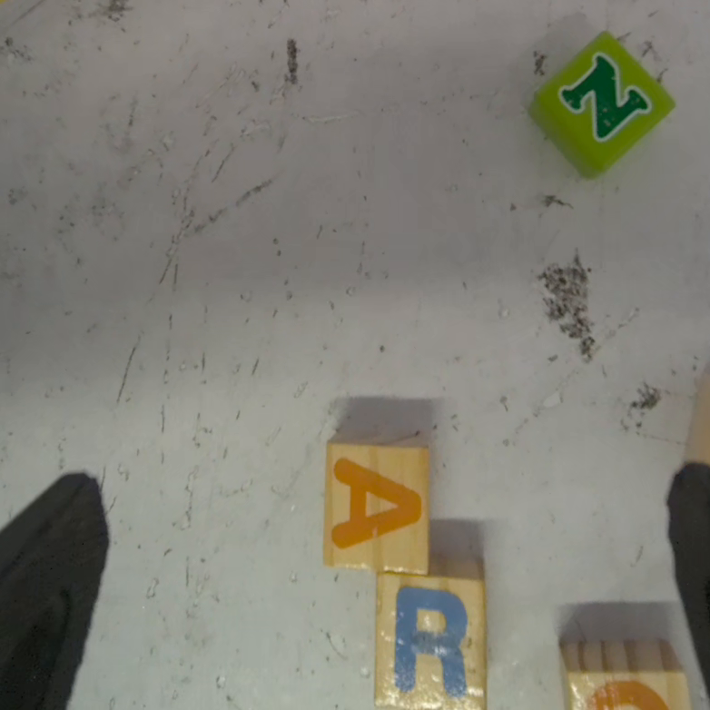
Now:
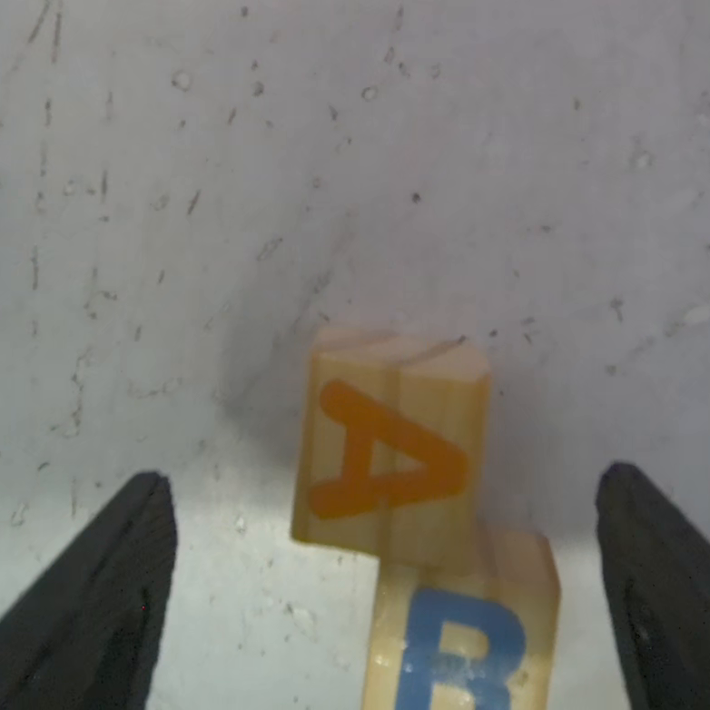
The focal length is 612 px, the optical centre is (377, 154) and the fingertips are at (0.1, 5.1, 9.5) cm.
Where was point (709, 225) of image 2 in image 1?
[547, 346]
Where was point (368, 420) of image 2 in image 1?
[362, 480]
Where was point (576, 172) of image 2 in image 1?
[469, 323]
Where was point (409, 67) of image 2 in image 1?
[370, 274]
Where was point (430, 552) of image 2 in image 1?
[405, 561]
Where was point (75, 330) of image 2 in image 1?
[187, 456]
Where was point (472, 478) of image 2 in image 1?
[425, 511]
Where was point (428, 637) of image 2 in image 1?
[409, 620]
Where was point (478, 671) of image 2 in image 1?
[441, 640]
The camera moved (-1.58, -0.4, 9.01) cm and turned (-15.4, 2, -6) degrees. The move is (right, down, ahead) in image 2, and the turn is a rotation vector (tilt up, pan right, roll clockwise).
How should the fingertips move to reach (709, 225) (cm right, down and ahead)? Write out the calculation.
Same point in image 1: (547, 346)
Lens distortion: small
With the camera's turn undone = (547, 346) rotated by (15.4, -2, 6) degrees = (505, 189)
Shift in x = 505 − 709 = -204 px
Pixels from centre = 505 − 377 = 128 px
Depth = (focal length × move right − pixels from centre × move ahead) / shift = (612 × (-1.58) − 128 × 9.01) / (-204) = (-966.96 − 1153.28) / (-204) = -2120.24 / (-204) = 10.4 cm
Right of the camera = (x − centre x) × depth / focal length = (709 − 377) × 10.4 / 612 = 5.6 cm
Down from the camera = (y − centre y) × depth / focal length = (225 − 154) × 10.4 / 612 = 1.2 cm
From the fingertips = (right, down, depth) − fingertips = (5.6, 1.2, 10.4) − (0.1, 5.1, 9.5) = (5.5, -3.9, 0.9) cm
Is that point where the fingertips would close? no
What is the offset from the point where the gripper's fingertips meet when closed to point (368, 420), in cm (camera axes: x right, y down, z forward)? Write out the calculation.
Same point in image 1: (362, 480)
Lens distortion: small, but non-square pixels can throw off triangulation
Estimated depth ≈ 9.8 cm
Right of the camera ≈ -0.1 cm
Down from the camera ≈ 4.0 cm
From the fingertips = (right, down, depth) − fingertips = (-0.1, 4.0, 9.8) − (0.1, 5.1, 9.5) = (-0.2, -1.1, 0.3) cm
Is that point where the fingertips would close? maybe
